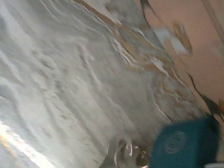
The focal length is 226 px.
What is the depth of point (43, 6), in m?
0.106
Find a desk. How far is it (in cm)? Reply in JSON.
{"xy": [20, 93], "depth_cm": 11.2}
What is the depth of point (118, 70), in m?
0.108
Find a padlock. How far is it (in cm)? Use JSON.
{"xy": [185, 148], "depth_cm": 9.4}
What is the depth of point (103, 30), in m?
0.107
